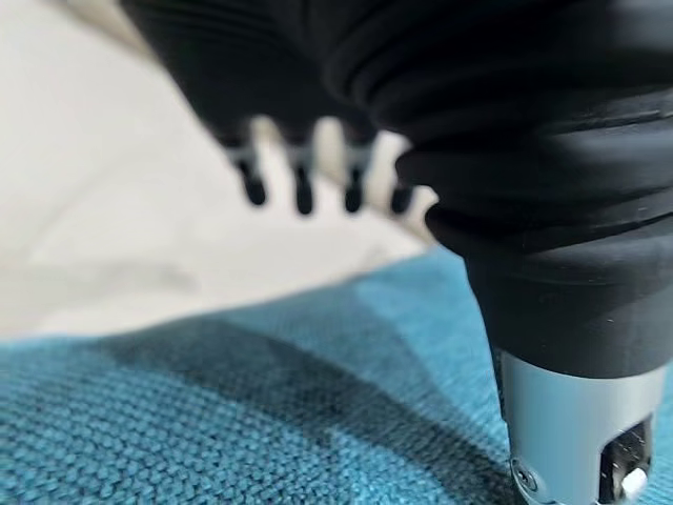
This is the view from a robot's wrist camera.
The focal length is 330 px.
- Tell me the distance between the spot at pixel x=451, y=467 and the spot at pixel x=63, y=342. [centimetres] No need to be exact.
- About 16 centimetres.
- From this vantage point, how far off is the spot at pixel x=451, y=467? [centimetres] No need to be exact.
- About 12 centimetres.
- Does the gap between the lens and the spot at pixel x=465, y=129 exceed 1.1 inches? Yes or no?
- Yes.
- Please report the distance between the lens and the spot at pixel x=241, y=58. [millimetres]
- About 93 millimetres.
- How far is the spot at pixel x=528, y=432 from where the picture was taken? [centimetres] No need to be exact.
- About 9 centimetres.
